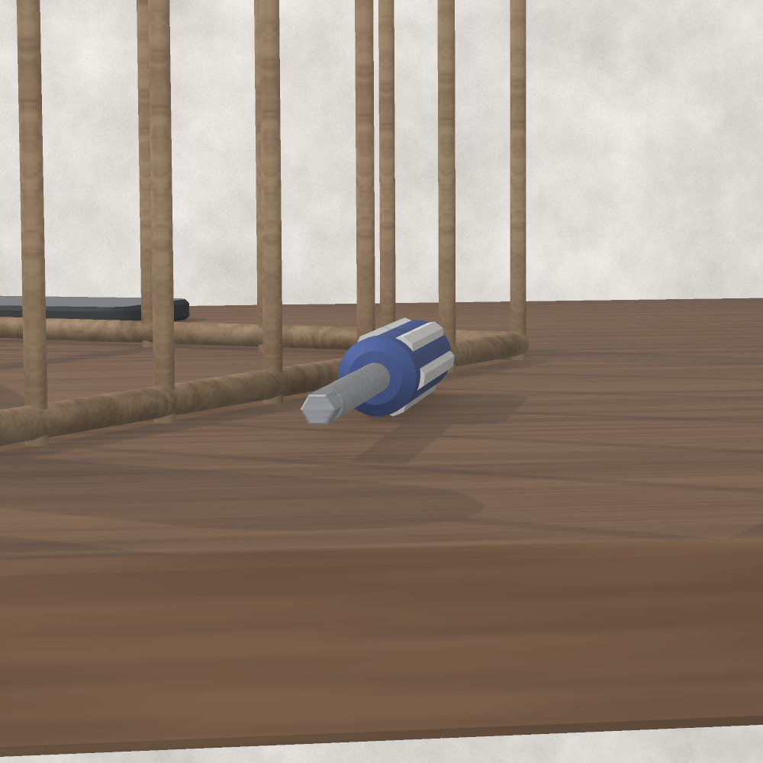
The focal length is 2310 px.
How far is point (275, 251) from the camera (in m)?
0.578
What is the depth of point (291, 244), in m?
1.201
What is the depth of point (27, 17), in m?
0.484
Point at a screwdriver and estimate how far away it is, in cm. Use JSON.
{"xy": [384, 372], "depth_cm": 53.3}
